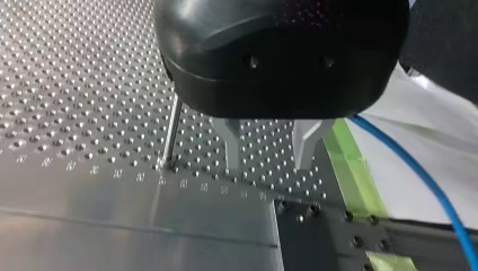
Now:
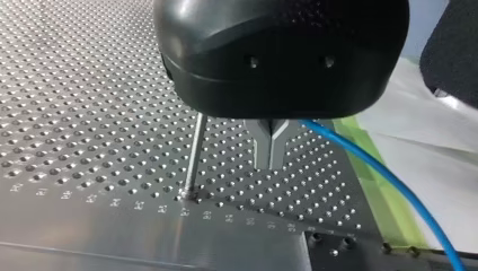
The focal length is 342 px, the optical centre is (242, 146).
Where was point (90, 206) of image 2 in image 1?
[70, 173]
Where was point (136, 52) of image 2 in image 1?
[116, 21]
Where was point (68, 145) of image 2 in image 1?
[47, 113]
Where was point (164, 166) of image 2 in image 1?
[142, 136]
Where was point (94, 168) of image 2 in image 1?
[73, 137]
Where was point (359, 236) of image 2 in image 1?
[324, 204]
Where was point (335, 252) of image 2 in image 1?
[301, 218]
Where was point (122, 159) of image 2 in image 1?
[101, 129]
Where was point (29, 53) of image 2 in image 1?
[5, 19]
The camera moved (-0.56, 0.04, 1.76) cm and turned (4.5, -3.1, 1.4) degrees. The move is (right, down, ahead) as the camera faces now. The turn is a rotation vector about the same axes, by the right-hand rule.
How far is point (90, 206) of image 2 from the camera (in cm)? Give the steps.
Same point in image 1: (70, 173)
Lens distortion: small
Corrected for the turn = (70, 173) rotated by (-4.5, 3.1, -1.4) degrees = (92, 203)
Shift in y = 203 - 206 = -3 px, too small to triangulate
Estimated depth: about 28.8 cm
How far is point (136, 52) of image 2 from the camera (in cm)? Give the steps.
Same point in image 1: (116, 21)
Lens distortion: small
Corrected for the turn = (116, 21) rotated by (-4.5, 3.1, -1.4) degrees = (137, 55)
Shift in y = 55 - 52 = 3 px, too small to triangulate
Estimated depth: about 53.6 cm
